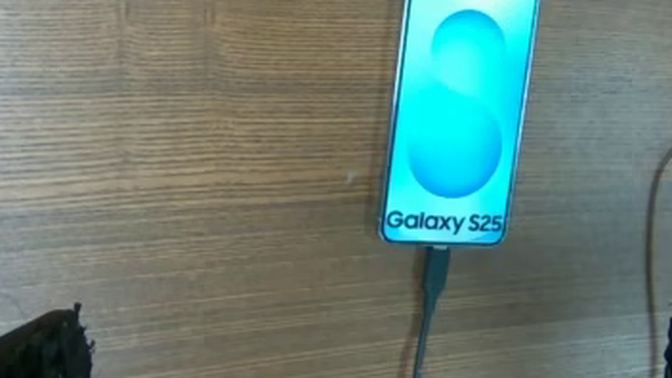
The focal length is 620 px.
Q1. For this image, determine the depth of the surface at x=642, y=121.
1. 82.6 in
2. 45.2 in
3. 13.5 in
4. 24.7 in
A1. 3

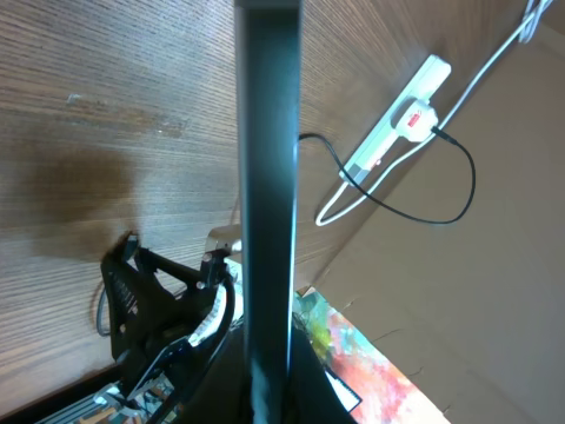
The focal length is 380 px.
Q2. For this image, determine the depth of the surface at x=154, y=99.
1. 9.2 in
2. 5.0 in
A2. 1

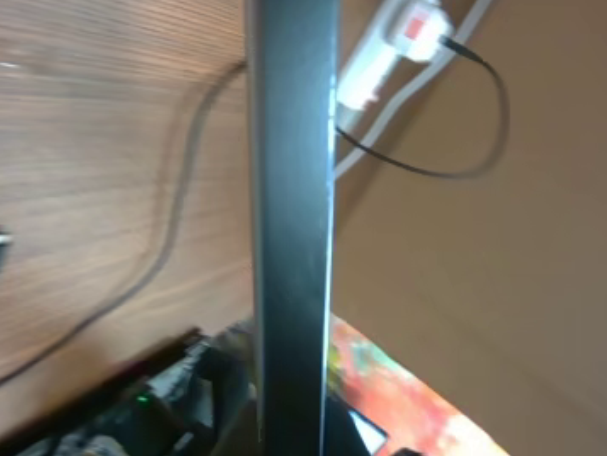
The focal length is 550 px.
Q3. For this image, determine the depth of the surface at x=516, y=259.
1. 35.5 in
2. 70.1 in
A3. 1

